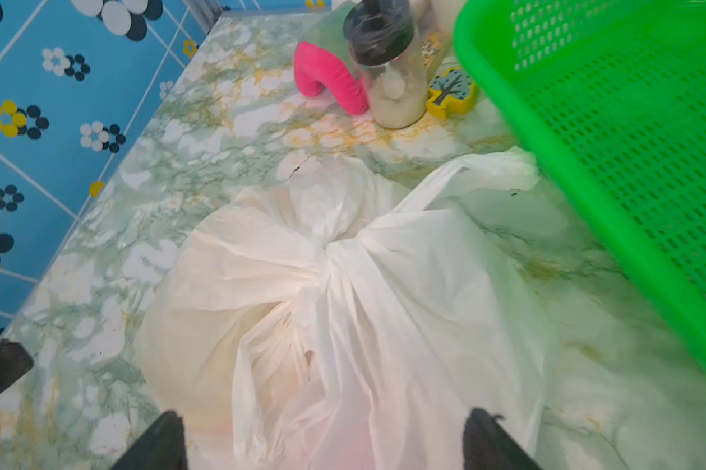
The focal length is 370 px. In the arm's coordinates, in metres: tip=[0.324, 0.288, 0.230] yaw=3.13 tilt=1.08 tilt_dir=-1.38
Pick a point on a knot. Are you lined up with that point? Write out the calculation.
Knot: pixel (326, 262)
Where the gripper would land if it went straight down: (405, 459)
Error right in the picture ≈ -0.032 m
Error up in the picture ≈ 0.103 m
Picture right, in the arm's axes = (cos(yaw), sin(yaw)) = (cos(3.13), sin(3.13)) = (-1.000, 0.012)
Picture up, in the arm's axes = (-sin(yaw), cos(yaw)) = (-0.012, -1.000)
Move = error right · picture right + error up · picture up = -0.032 · (-1.000, 0.012) + 0.103 · (-0.012, -1.000) = (0.031, -0.103) m
Goal = tip + move = (0.324, 0.288) + (0.031, -0.103) = (0.355, 0.185) m
Length of the move = √(0.031² + (-0.103)²) = 0.108 m
Lined up (within 0.02 m)? 0.108 ≥ 0.02, so no
